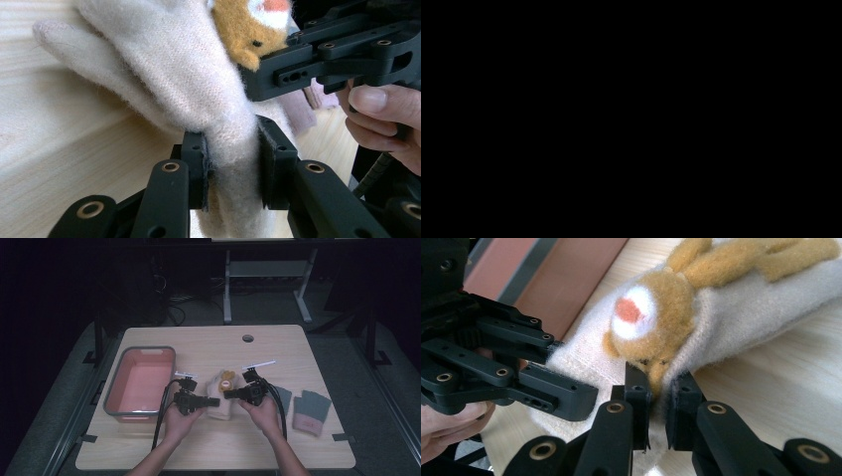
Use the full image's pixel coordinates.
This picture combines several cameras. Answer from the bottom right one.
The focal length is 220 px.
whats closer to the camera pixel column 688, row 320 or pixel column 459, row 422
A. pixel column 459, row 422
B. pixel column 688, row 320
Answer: B. pixel column 688, row 320
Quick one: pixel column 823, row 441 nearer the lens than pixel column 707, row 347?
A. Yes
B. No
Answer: B. No
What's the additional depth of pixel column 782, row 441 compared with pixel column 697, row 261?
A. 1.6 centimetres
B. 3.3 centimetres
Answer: B. 3.3 centimetres
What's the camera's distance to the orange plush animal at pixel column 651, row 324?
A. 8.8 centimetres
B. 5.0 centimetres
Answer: A. 8.8 centimetres
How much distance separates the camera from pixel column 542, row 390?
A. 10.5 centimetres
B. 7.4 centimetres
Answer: A. 10.5 centimetres
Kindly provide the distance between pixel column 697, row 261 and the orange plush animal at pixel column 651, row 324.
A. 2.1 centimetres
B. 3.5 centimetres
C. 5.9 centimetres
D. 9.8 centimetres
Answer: B. 3.5 centimetres
